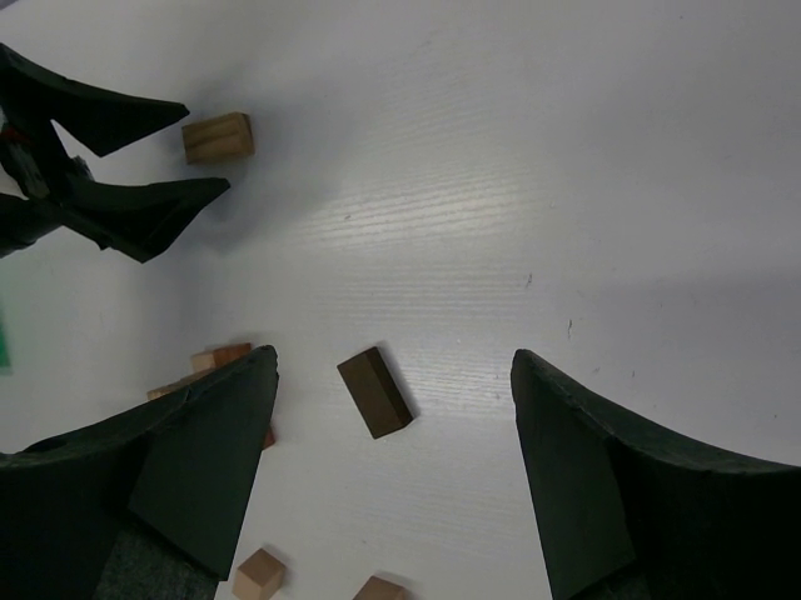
Is the gripper currently to the right of the tan block seen at (259, 575), so that it must move left? Return a boolean.
True

Would a 1.5 inches advance of the TCP along its approach vector fall short of the dark brown block seen at (373, 390)? Return a boolean.
True

The dark brown block seen at (373, 390) is on the left or the right of the end effector?
Left.

